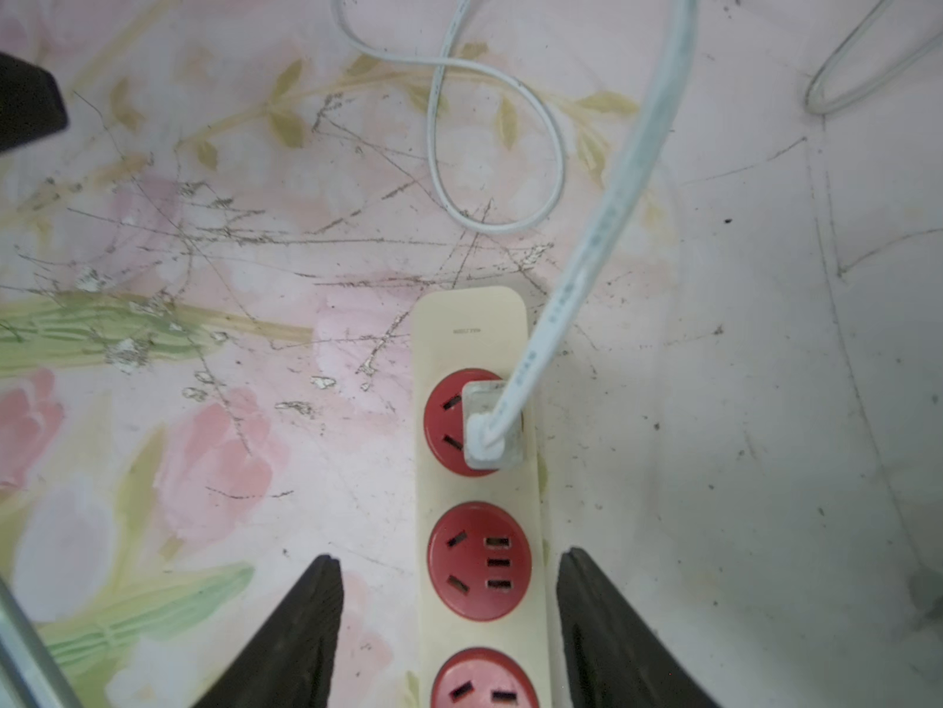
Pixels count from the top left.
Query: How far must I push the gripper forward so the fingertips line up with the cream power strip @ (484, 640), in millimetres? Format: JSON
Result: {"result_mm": 19}
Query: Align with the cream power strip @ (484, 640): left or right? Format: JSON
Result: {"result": "right"}
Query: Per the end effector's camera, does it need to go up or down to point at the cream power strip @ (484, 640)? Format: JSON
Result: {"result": "down"}
